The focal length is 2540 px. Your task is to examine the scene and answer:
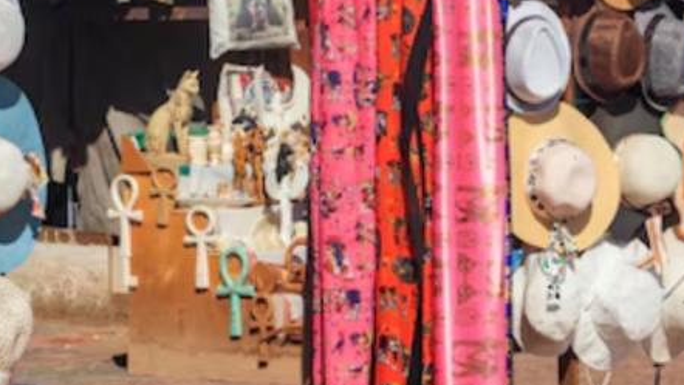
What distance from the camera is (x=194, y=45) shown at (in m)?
15.8

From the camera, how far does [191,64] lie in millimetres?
15775

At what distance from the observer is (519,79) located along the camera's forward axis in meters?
8.47

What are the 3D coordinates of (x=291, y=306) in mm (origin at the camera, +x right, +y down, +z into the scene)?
(-258, 587, 13005)

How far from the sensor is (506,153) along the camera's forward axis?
8.27 m

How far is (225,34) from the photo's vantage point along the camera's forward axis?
553 inches

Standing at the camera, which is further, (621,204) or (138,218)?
(138,218)

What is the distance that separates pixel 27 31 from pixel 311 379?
8.17 m

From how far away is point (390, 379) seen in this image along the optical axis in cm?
816

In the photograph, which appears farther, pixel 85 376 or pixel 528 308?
pixel 85 376

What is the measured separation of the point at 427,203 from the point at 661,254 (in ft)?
3.88

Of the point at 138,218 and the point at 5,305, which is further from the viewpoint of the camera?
the point at 138,218

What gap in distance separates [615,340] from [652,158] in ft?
2.11

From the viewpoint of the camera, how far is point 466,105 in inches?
321

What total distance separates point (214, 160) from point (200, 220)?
16.0 inches

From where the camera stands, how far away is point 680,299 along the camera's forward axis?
29.5 ft

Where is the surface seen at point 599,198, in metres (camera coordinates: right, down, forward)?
(0.89, 0.02, 8.78)

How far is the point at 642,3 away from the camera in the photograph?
29.7 ft

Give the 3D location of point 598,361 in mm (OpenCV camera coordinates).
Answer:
(882, 582, 8808)

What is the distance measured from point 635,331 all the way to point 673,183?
21.3 inches

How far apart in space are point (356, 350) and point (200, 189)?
530 centimetres

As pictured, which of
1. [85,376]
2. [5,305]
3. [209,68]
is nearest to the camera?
[5,305]

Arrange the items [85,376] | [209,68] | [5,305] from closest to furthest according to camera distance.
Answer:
[5,305]
[85,376]
[209,68]
